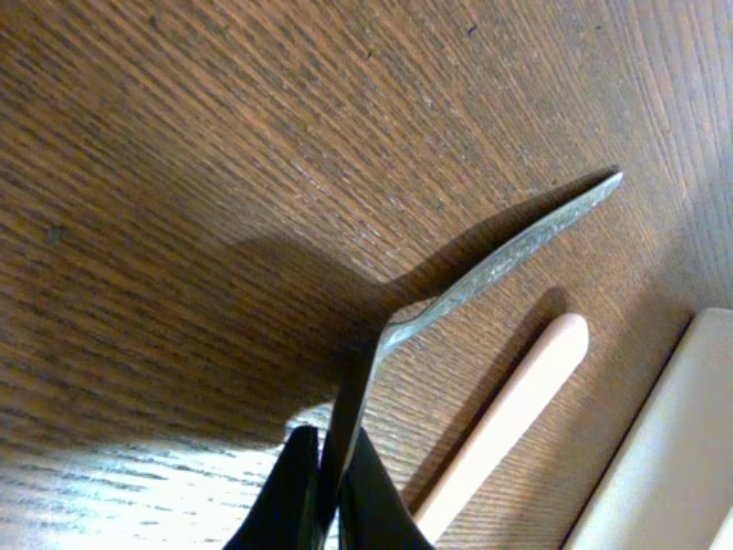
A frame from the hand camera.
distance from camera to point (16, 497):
70 mm
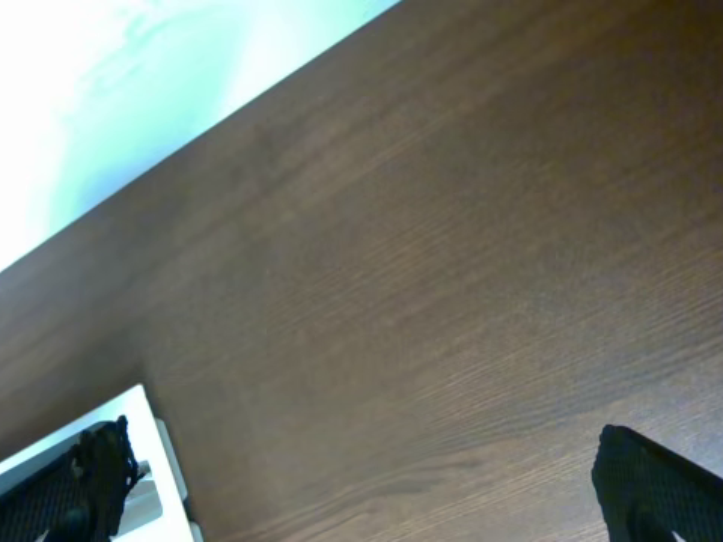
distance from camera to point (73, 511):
78 mm
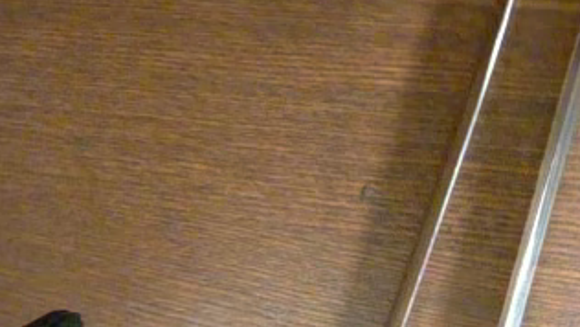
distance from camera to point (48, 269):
209 mm
